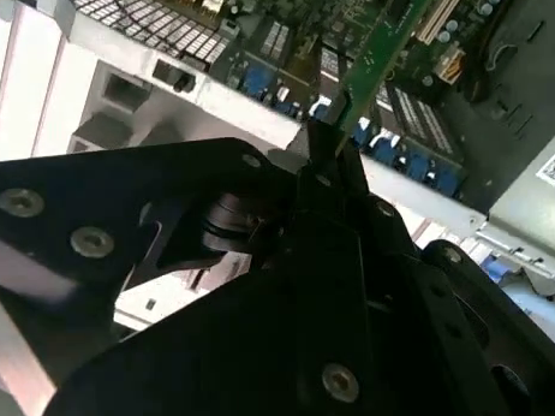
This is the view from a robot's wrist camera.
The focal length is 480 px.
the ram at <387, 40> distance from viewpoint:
15.2 cm
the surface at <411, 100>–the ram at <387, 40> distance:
20.2 cm
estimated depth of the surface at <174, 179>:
9.8 cm
